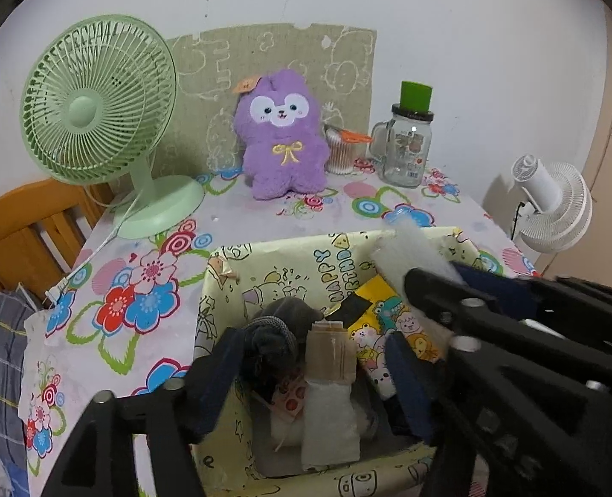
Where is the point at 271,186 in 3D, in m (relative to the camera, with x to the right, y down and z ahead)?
(-0.052, -0.093, 0.383)

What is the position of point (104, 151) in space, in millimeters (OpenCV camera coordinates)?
(-229, -114, 219)

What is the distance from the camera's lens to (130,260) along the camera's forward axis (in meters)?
0.30

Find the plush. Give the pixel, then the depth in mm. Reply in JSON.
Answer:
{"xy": [283, 137], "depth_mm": 360}

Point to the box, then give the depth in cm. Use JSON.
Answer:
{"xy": [223, 290], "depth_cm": 16.3}

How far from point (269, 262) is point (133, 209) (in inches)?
12.61

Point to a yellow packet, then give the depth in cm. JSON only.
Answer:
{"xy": [390, 320], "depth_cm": 15.9}

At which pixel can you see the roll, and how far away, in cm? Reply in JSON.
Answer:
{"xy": [330, 397], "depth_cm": 13.5}

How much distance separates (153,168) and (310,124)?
32.4cm

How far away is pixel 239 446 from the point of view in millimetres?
107

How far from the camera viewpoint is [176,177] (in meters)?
0.43

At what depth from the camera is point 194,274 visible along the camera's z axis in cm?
28.5

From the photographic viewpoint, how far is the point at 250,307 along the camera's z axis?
203mm

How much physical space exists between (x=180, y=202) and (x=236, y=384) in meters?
0.32

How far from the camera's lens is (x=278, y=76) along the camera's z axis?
37.4cm

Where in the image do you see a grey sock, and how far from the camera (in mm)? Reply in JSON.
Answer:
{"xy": [274, 333], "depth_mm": 153}

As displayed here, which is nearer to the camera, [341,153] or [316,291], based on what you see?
[316,291]

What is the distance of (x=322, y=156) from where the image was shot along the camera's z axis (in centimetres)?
39.6

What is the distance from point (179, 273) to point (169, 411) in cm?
25.6

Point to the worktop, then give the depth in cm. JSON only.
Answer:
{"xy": [138, 273], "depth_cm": 28.5}

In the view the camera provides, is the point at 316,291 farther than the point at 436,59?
No

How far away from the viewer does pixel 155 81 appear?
8.11 inches
